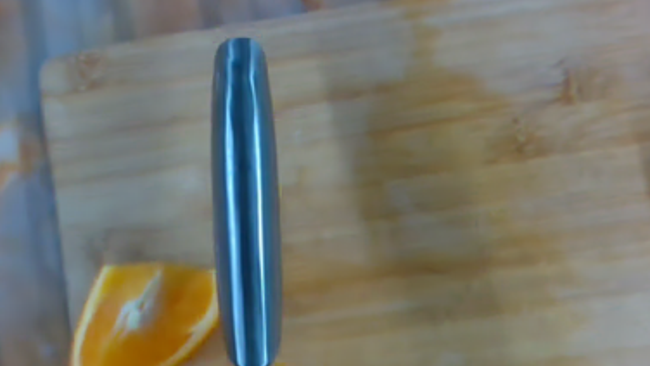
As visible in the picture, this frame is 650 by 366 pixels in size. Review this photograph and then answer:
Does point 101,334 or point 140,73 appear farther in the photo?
point 140,73

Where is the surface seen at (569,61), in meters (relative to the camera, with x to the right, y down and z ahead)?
(0.102, -0.051, 0.337)

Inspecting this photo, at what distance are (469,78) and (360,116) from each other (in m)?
0.048

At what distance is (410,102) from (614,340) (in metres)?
0.125

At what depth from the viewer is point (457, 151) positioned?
0.330 meters

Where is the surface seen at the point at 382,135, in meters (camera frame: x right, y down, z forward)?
(0.024, -0.020, 0.330)

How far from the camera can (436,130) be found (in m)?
0.331

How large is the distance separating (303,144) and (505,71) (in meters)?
0.090

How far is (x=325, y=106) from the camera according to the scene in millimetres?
331

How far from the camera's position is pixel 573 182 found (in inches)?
13.00

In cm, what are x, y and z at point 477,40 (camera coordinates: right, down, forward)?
(6.4, -6.0, 33.7)

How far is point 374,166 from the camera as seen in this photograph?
1.076ft

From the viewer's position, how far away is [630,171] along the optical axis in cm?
33.2

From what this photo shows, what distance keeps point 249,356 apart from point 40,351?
0.677ft

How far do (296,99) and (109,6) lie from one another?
9.8 centimetres

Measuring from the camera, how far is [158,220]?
1.052 feet

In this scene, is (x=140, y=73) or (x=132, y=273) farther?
(x=140, y=73)

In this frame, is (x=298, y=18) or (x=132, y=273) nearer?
(x=132, y=273)

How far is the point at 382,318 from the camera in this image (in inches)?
12.58

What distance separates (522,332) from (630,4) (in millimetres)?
145

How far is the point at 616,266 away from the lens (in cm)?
32.6
